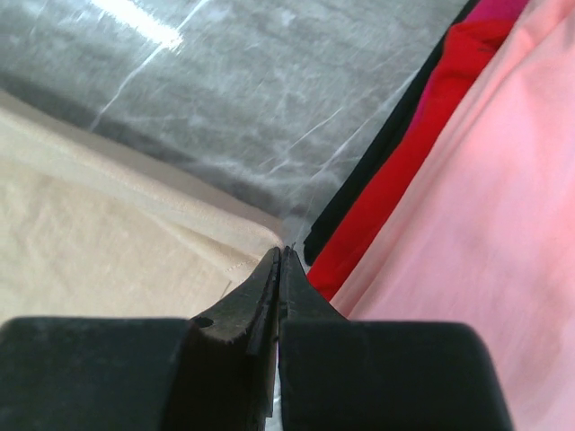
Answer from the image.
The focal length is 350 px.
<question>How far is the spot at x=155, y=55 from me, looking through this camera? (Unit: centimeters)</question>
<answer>20.0 centimeters</answer>
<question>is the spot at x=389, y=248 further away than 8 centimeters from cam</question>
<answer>yes</answer>
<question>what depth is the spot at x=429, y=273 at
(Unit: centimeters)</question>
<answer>15.7 centimeters</answer>
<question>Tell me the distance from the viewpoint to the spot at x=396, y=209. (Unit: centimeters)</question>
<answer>17.1 centimeters</answer>
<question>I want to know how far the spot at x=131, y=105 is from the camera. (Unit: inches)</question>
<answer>8.2 inches</answer>
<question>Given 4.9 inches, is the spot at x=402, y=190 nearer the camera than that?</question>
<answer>no</answer>
